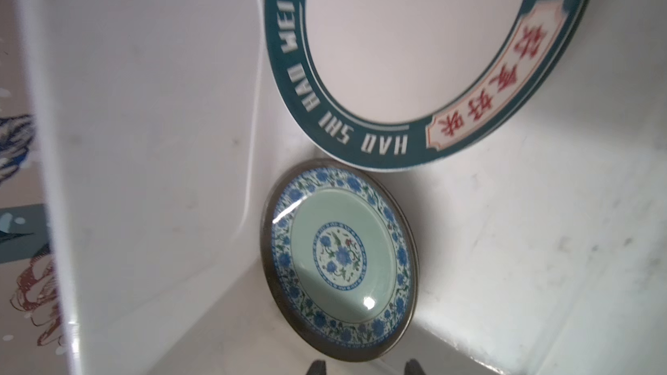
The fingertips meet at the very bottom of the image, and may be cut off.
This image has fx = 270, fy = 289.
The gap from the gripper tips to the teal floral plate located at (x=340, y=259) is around 13.2 centimeters.
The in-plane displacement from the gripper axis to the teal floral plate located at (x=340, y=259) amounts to 1.8 centimeters left and 4.1 centimeters down.
